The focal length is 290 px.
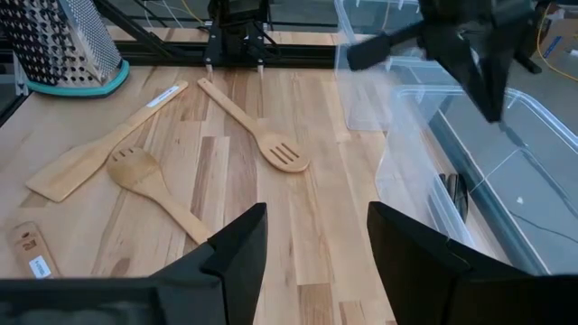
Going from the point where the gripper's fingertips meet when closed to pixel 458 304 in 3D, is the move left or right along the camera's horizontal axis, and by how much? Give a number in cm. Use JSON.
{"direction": "right", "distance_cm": 2.2}

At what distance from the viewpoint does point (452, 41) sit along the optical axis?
220 millimetres

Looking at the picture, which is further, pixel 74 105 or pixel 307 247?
pixel 74 105

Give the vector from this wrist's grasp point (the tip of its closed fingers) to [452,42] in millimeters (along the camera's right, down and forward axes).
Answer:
(110, -110, 112)

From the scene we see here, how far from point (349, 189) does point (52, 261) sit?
37.7cm

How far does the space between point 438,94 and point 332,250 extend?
0.778 feet

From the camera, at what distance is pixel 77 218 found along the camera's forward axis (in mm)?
368

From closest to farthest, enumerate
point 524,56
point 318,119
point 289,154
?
point 289,154, point 318,119, point 524,56

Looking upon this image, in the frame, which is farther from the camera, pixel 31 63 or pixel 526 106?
pixel 31 63

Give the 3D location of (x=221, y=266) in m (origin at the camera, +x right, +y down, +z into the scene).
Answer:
(-0.015, 0.022, 0.061)

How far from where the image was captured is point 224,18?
1.852ft

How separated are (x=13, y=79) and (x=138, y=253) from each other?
46.2cm

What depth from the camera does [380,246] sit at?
94 mm

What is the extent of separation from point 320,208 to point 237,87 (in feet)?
1.056

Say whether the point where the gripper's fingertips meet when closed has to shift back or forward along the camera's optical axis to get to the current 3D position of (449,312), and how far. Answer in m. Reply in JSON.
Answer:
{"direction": "back", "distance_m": 0.048}

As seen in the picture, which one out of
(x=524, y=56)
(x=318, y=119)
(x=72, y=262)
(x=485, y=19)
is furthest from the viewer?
(x=524, y=56)

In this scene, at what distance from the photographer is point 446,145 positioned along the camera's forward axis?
50.3 centimetres

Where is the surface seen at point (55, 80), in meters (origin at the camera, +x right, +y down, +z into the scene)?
(-0.410, -0.142, 0.496)

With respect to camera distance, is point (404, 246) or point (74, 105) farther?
point (74, 105)

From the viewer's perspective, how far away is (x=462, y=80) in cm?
23.4

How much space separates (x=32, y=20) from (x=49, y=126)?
159 mm

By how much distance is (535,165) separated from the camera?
36.1 centimetres

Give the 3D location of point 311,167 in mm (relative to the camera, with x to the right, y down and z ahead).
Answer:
(26, 6, 460)

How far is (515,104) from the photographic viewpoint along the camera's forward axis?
37.0 centimetres

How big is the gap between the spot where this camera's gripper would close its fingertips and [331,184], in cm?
33.3

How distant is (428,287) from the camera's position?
0.068m
